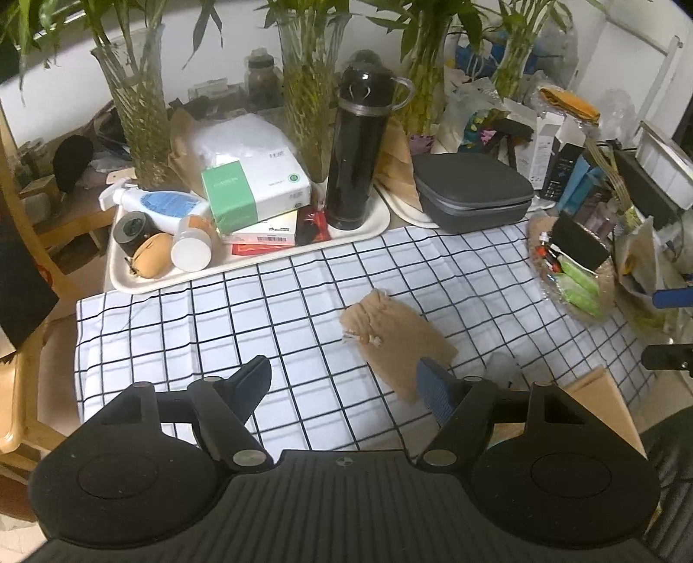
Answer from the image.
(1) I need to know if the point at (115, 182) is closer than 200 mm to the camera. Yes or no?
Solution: no
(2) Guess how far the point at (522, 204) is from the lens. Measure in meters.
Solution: approx. 0.463 m
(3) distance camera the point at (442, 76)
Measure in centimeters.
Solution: approx. 47.5 cm
